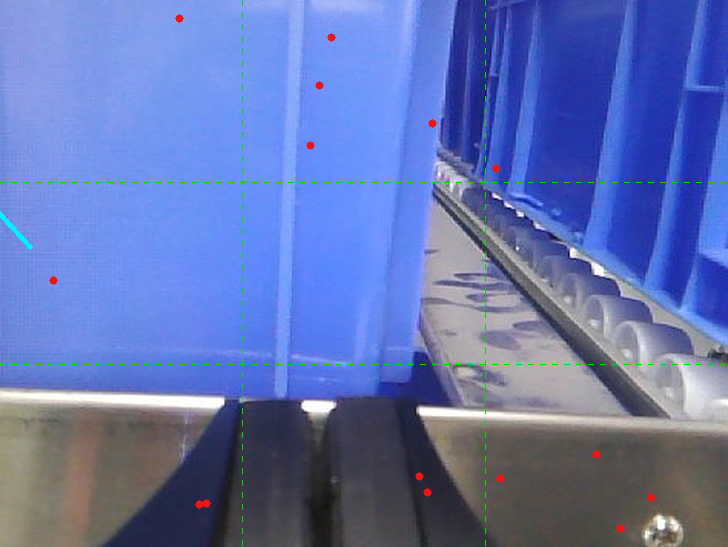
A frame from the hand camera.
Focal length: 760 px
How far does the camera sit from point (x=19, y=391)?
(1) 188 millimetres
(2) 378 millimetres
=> (1)
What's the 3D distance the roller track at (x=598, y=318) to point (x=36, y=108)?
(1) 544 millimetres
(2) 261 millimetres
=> (2)
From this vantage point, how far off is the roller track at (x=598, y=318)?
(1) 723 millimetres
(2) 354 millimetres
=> (2)
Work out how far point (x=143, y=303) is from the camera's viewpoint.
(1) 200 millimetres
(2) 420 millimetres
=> (1)
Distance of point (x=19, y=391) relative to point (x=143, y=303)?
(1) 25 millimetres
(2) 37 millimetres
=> (2)
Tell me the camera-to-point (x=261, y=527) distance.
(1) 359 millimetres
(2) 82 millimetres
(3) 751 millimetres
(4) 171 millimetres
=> (2)
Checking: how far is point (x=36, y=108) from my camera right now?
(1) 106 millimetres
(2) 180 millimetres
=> (2)
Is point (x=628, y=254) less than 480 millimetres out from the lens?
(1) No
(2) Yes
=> (2)
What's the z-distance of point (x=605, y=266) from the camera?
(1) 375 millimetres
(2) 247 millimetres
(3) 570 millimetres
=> (1)
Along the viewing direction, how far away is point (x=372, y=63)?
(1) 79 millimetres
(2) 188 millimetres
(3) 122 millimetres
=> (2)
